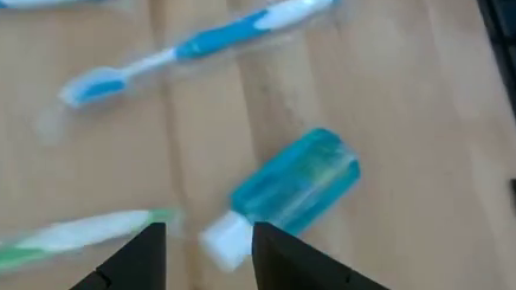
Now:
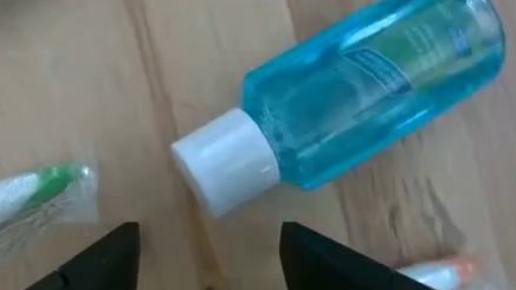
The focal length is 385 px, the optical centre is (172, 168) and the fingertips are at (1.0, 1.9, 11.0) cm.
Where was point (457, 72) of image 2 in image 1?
[335, 182]
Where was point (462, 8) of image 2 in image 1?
[336, 150]
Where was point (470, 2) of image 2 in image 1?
[340, 147]
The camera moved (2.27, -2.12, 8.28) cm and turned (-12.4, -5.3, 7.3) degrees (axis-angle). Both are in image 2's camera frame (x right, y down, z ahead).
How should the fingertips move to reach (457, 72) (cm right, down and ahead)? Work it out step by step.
In image 1: (335, 182)
Lens distortion: small
With the camera's turn undone = (335, 182) rotated by (12.4, 5.3, -7.3) degrees = (378, 72)
Shift in x = 378 - 457 = -79 px
Pixels from centre = 378 - 172 = 206 px
Depth = (focal length * move right - pixels from centre * move ahead) / shift = (385 * 2.27 - 206 * 8.28) / (-79) = (873.95 - 1705.68) / (-79) = -831.73 / (-79) = 10.5 cm
Right of the camera: about 7.9 cm
Down from the camera: about -2.7 cm
From the fingertips = (right, down, depth) - fingertips = (7.9, -2.7, 10.5) - (1.0, 1.9, 11.0) = (6.9, -4.6, -0.5) cm
If I closed now, would that point be between the fingertips? no
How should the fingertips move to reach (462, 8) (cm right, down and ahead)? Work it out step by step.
In image 1: (336, 150)
Lens distortion: small
With the camera's turn undone = (336, 150) rotated by (12.4, 5.3, -7.3) degrees = (378, 36)
Shift in x = 378 - 462 = -84 px
Pixels from centre = 378 - 172 = 206 px
Depth = (focal length * move right - pixels from centre * move ahead) / shift = (385 * 2.27 - 206 * 8.28) / (-84) = (873.95 - 1705.68) / (-84) = -831.73 / (-84) = 9.9 cm
Right of the camera = (x - centre x) * depth / focal length = (462 - 172) * 9.9 / 385 = 7.5 cm
Down from the camera = (y - centre y) * depth / focal length = (8 - 168) * 9.9 / 385 = -4.1 cm
From the fingertips = (right, down, depth) - fingertips = (7.5, -4.1, 9.9) - (1.0, 1.9, 11.0) = (6.5, -6.0, -1.1) cm
If I closed now, would that point be between the fingertips? no
